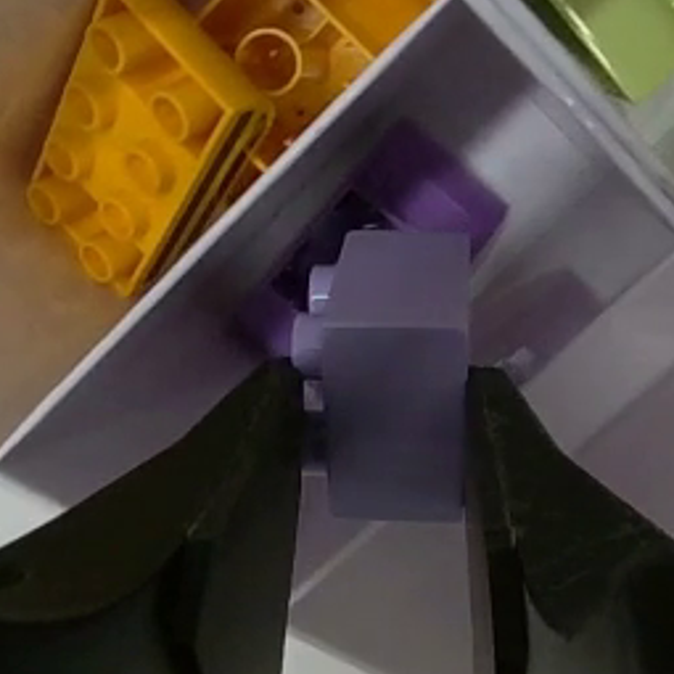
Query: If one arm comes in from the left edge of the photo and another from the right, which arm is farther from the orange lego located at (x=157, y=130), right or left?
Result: right
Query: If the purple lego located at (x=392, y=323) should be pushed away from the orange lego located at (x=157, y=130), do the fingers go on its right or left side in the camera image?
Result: left
